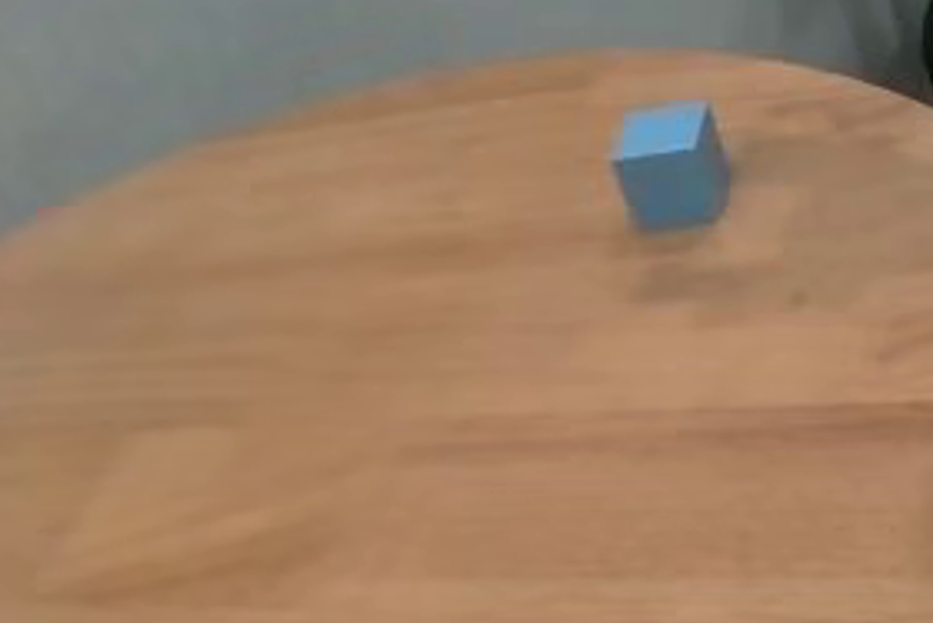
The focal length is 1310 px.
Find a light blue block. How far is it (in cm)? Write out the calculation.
Pixel: (671, 168)
Endpoints: (652, 110), (690, 224)
Apparent span = sqrt((690 - 652)^2 + (224 - 110)^2) = 120 px
Physical span: about 4.1 cm
Distance from the camera = focal length * physical span / apparent span = 1310 * 4.1 / 120 = 44.8 cm
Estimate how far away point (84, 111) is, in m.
0.67
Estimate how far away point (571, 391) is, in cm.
40.1
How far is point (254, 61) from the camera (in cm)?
75.7
